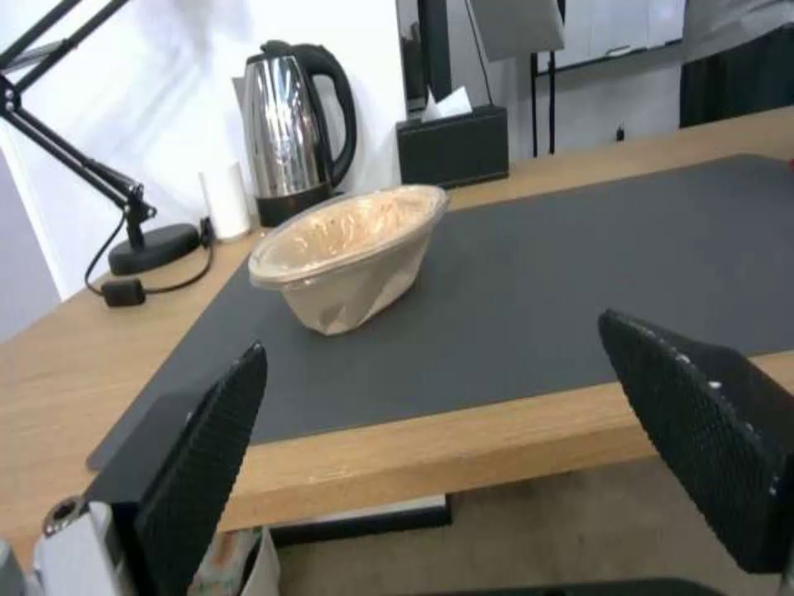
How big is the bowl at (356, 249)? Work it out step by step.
Physical size: about 18.3 cm
Endpoints: (285, 299), (443, 190)
Size in the image = sqrt((443 - 285)^2 + (299 - 190)^2) = 192 px
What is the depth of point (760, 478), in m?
0.067
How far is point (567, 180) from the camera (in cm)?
66.4
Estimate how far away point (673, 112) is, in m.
2.644
